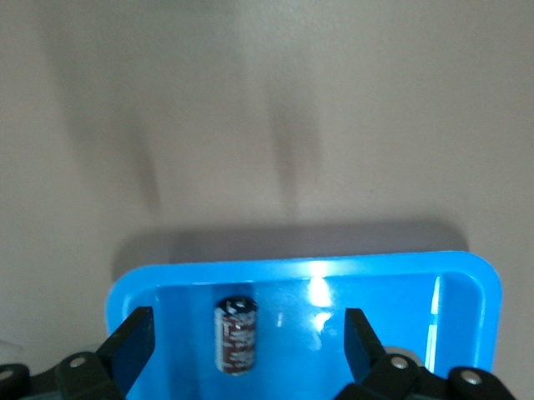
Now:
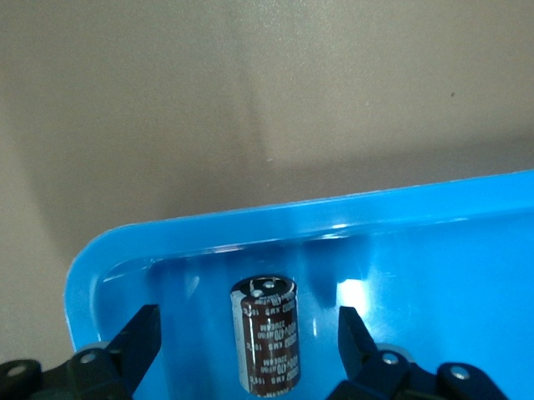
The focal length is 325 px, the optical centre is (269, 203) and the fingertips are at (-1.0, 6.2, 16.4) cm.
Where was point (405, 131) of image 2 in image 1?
[339, 211]
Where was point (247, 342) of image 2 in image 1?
[222, 341]
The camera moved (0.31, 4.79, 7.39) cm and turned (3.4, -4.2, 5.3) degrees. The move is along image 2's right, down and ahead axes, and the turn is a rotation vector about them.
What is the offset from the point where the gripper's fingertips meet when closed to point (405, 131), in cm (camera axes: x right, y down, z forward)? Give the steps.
Match in image 1: (339, 211)
Lens distortion: small
Without the rotation = (339, 211) rotated by (-3.4, 4.2, -5.3) degrees = (366, 223)
Parallax in y = 223 - 131 = 92 px
Pixels from centre = 223 - 203 = 20 px
Depth = (focal length * move down - pixels from centre * move ahead) / parallax = (325 * 4.79 - 20 * 7.39) / 92 = (1556.75 - 147.8) / 92 = 1408.95 / 92 = 15.3 cm
Right of the camera = (x - centre x) * depth / focal length = (405 - 269) * 15.3 / 325 = 6.4 cm
Down from the camera = (y - centre y) * depth / focal length = (131 - 203) * 15.3 / 325 = -3.4 cm
From the fingertips = (right, down, depth) - fingertips = (6.4, -3.4, 15.3) - (-1.0, 6.2, 16.4) = (7.4, -9.6, -1.1) cm
Between the fingers? no
